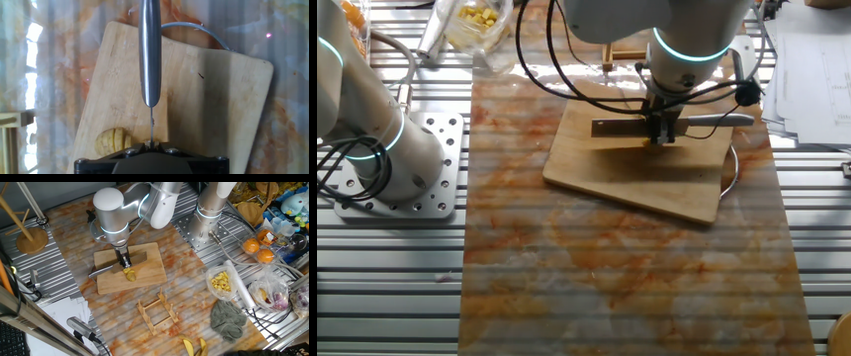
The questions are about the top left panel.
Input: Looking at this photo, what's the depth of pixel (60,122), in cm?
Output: About 33.1 cm.
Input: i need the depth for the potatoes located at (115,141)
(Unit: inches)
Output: Approximately 11.3 in.
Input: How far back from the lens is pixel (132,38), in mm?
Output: 303 mm.
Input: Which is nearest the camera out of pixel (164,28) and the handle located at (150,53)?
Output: Pretty sure it's the handle located at (150,53).
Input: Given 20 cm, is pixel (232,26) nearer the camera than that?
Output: no
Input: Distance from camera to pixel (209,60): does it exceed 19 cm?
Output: yes
